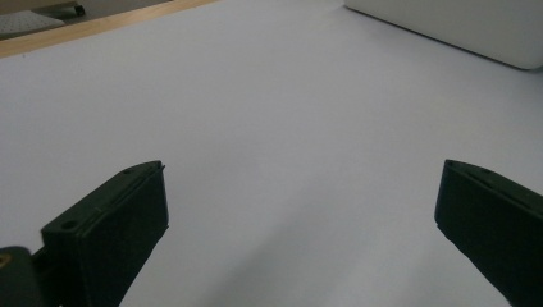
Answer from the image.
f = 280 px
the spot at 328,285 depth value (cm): 14.6
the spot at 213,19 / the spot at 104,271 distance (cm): 37.0
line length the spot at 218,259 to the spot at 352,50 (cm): 28.1
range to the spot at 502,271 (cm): 6.9
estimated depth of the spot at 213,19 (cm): 36.7
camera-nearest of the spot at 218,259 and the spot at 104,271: spot at 104,271
